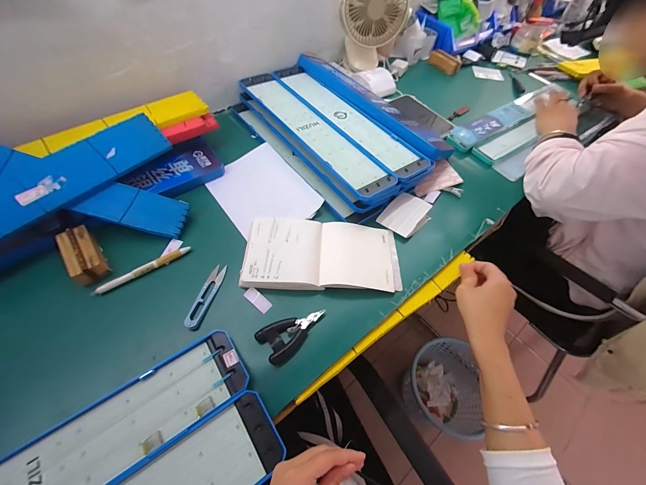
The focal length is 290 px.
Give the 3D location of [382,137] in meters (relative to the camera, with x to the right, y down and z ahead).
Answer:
(0.122, -0.215, 0.585)

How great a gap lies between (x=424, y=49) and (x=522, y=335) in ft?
3.730

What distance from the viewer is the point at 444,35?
86.6 centimetres

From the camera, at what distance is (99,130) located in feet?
1.594

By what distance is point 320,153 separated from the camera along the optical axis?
0.530 meters

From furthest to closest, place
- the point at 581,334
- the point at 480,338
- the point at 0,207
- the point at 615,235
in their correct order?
the point at 581,334 > the point at 615,235 > the point at 0,207 > the point at 480,338

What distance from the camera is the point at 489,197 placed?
2.016 ft

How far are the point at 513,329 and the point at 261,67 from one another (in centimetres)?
132.9

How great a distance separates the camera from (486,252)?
32.68 inches

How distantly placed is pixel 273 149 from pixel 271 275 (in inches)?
11.78

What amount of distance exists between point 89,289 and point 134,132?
27.0 cm

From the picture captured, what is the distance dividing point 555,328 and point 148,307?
1.026m

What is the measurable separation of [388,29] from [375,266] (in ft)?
2.057

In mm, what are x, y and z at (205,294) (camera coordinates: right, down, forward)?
(-177, 79, 431)

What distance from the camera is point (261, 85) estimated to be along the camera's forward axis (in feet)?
2.183

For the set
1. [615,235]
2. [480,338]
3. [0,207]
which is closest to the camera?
[480,338]

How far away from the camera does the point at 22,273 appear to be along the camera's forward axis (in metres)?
0.451

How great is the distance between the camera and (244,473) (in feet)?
1.008

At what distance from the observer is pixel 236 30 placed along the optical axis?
0.596m

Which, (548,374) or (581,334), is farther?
(548,374)

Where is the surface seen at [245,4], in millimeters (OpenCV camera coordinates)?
(-156, -481, 578)

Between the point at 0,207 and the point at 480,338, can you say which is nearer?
the point at 480,338
